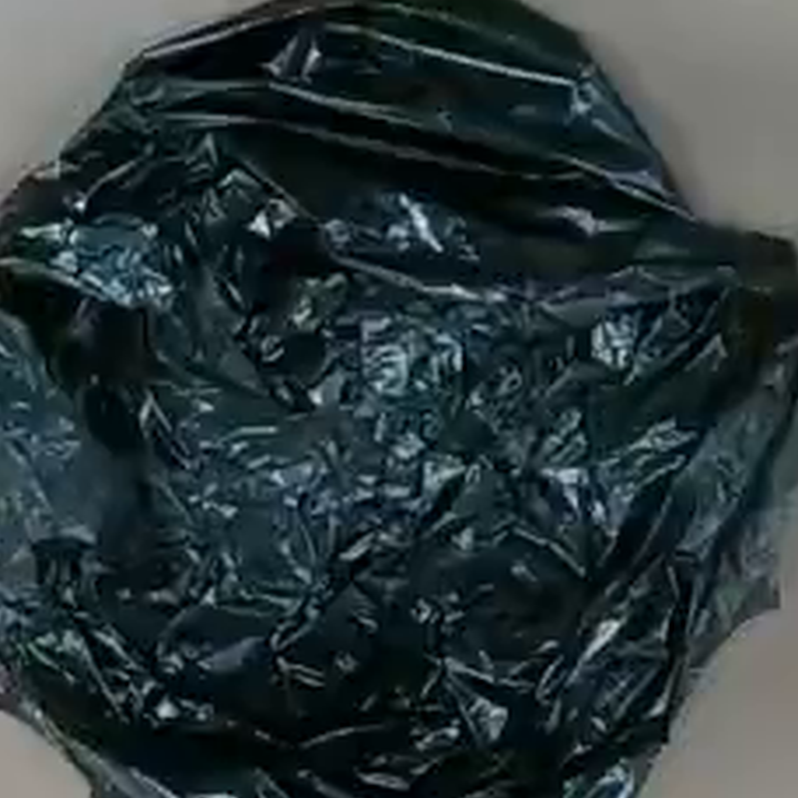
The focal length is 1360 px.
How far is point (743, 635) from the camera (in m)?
0.58
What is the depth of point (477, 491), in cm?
54.7
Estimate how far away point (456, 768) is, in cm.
58.4
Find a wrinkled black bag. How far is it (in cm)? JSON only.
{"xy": [383, 435], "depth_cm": 54.5}
